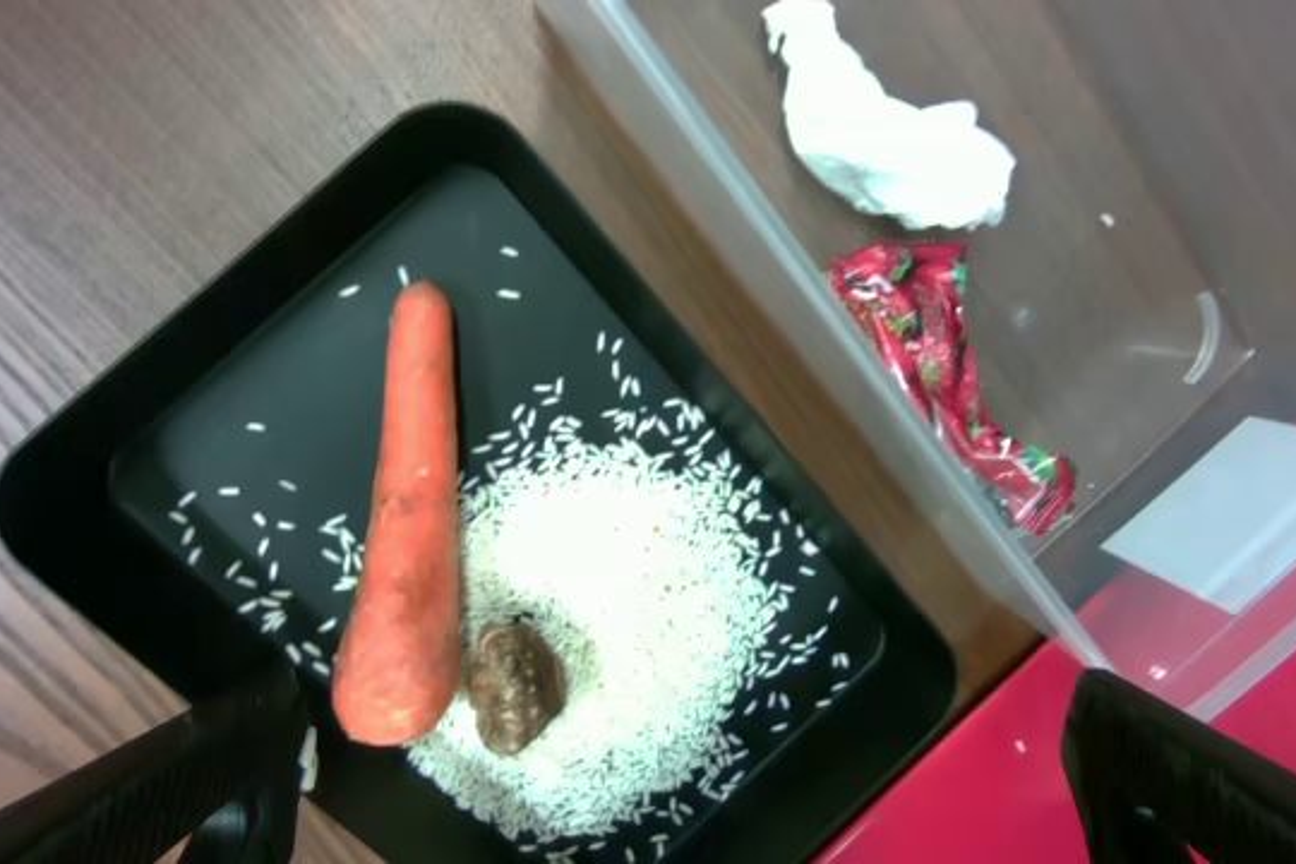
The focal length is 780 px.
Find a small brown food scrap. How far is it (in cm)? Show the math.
Position in the image: (507, 685)
Edges: (503, 620), (527, 745)
Size in pixels = sqrt((527 - 503)^2 + (745 - 620)^2) = 127 px
Real size: about 4.3 cm
Depth = focal length * real size / size in pixels = 780 * 4.3 / 127 = 26.4 cm
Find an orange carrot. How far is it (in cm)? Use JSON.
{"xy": [404, 553], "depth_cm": 24.3}
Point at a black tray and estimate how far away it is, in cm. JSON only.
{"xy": [68, 481], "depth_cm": 24.1}
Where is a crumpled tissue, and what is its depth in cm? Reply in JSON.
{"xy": [884, 133], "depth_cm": 25.6}
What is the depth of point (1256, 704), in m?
0.36
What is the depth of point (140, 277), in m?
0.25
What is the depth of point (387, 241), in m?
0.26
